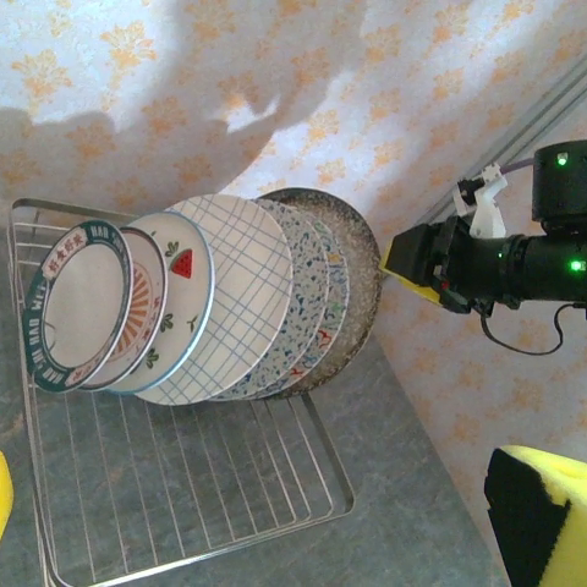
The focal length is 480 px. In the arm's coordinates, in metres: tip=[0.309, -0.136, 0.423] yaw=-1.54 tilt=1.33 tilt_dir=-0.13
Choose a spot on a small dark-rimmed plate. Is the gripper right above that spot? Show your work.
Small dark-rimmed plate: pixel (77, 302)
Where the gripper would land: below the image
Offset right in the image: about -0.016 m
Offset up in the image: about 0.318 m
Image right, in the arm's axes = (cos(yaw), sin(yaw)) = (cos(-1.54), sin(-1.54)) = (0.031, -1.000)
Image up, in the arm's axes = (-sin(yaw), cos(yaw)) = (1.000, 0.031)
Move = offset right * image right + offset up * image up = -0.016 * (0.031, -1.000) + 0.318 * (1.000, 0.031) = (0.318, 0.026) m
Target = tip + move = (0.309, -0.136) + (0.318, 0.026) = (0.627, -0.110) m
Length of the move = sqrt(0.318^2 + 0.026^2) = 0.319 m
Lined up (within 0.02 m)? 0.319 >= 0.02, so no
